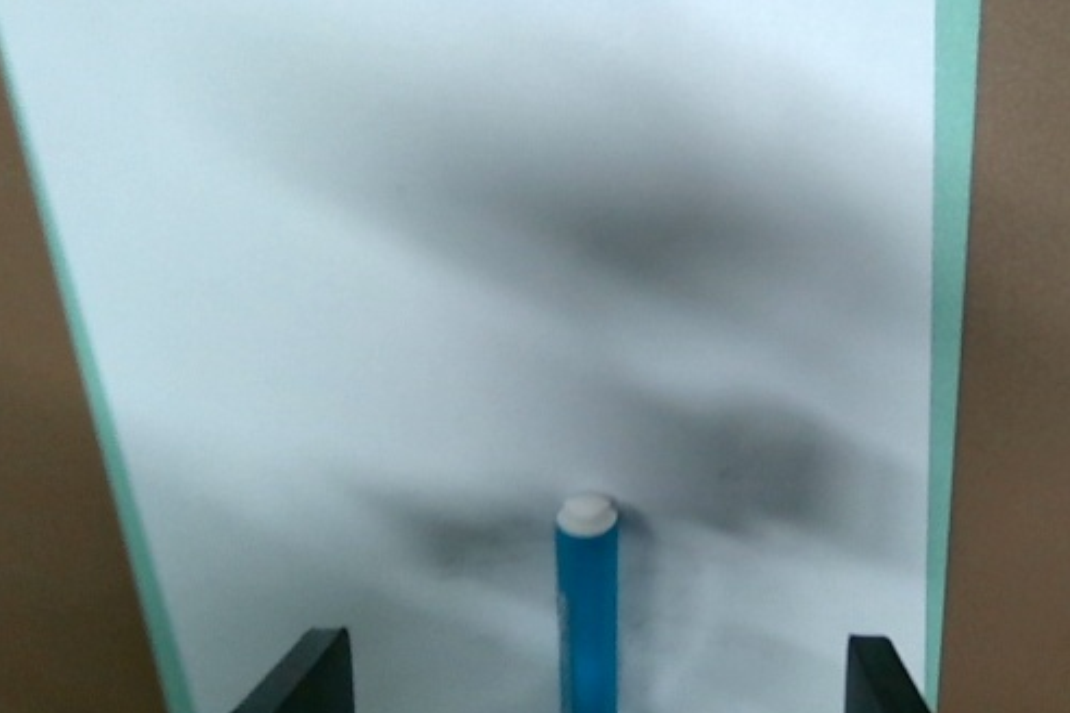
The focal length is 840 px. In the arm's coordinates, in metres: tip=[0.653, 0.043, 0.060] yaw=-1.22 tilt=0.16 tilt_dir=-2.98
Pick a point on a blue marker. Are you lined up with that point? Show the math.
Blue marker: pixel (586, 524)
Spot straight below the gripper: (624, 521)
Error right in the picture ≈ -0.010 m
Error up in the picture ≈ 0.002 m
Picture right, in the arm's axes = (cos(yaw), sin(yaw)) = (cos(-1.22), sin(-1.22)) = (0.344, -0.939)
Picture up, in the arm's axes = (-sin(yaw), cos(yaw)) = (0.939, 0.344)
Move = error right · picture right + error up · picture up = -0.010 · (0.344, -0.939) + 0.002 · (0.939, 0.344) = (-0.002, 0.010) m
New position = tip + move = (0.653, 0.043) + (-0.002, 0.010) = (0.651, 0.053) m
Length of the move = √((-0.002)² + 0.010²) = 0.010 m
Lined up (within 0.02 m)? 0.010 < 0.02, so yes
